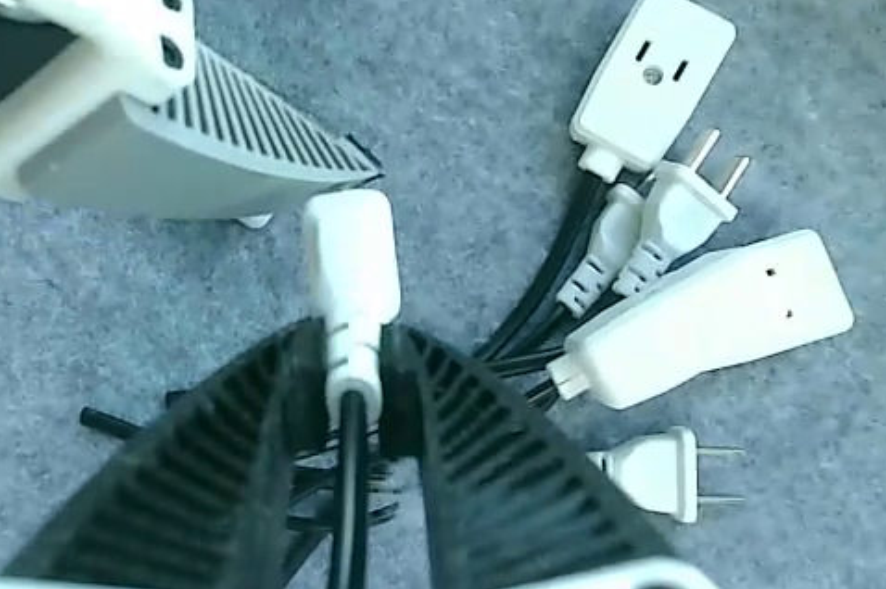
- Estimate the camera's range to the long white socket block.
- approx. 195 mm
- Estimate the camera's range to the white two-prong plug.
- approx. 134 mm
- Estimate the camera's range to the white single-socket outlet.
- approx. 237 mm
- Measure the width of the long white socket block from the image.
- approx. 24 mm
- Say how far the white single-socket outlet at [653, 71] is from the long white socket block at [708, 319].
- approx. 76 mm
